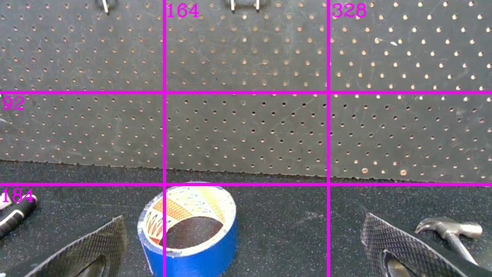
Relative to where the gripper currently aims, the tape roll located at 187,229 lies 0.067 m left and 0.146 m down.
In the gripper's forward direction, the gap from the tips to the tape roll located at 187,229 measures 0.125 m.
